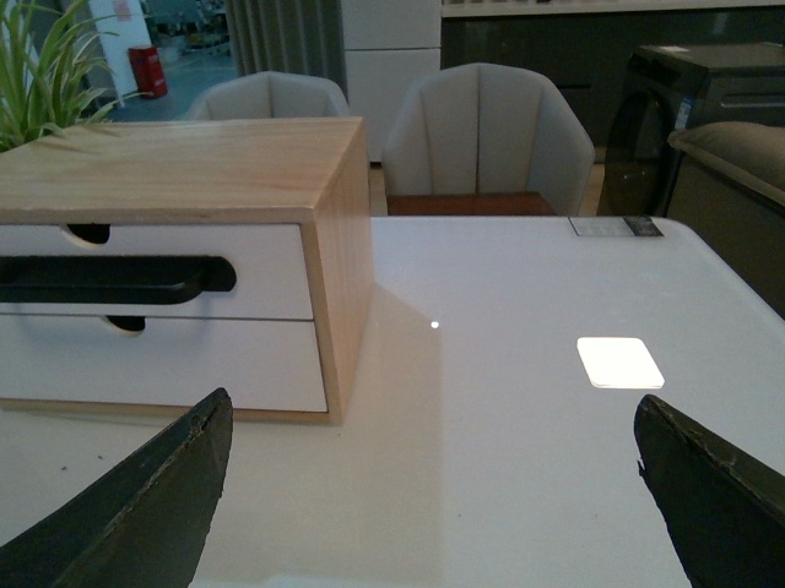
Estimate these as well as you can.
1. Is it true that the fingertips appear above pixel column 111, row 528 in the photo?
yes
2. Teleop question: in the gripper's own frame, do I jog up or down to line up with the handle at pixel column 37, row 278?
down
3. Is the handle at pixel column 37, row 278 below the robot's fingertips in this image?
no
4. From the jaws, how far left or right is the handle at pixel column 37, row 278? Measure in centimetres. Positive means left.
26.8
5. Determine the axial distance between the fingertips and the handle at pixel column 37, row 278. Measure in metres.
0.236
